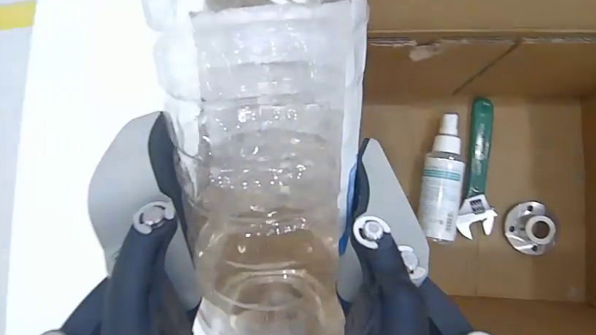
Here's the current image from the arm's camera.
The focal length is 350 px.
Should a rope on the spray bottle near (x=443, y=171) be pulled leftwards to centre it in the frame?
yes
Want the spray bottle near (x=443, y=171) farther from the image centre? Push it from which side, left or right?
left
